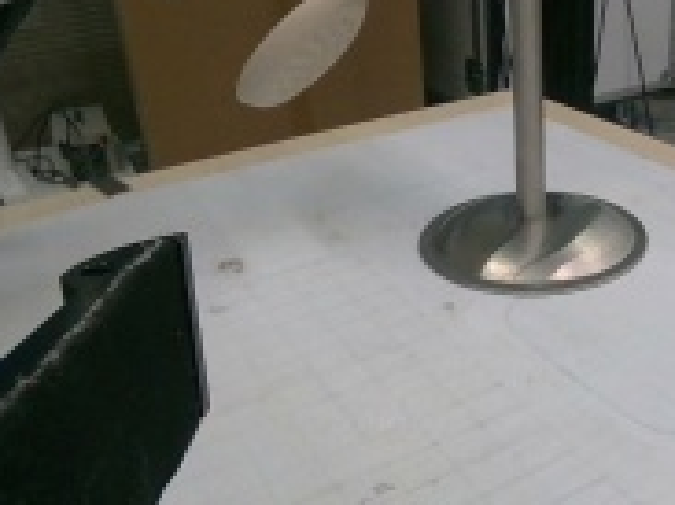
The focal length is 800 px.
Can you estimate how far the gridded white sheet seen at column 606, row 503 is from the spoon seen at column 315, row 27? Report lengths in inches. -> ~13.5 inches.
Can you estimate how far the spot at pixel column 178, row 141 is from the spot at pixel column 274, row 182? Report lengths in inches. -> ~61.3 inches.
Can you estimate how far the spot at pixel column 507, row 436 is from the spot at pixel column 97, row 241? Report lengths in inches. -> ~14.0 inches.
